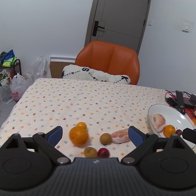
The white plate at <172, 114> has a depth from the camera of 14 in.
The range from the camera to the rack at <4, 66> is 45 in.
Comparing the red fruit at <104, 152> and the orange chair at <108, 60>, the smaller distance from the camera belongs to the red fruit.
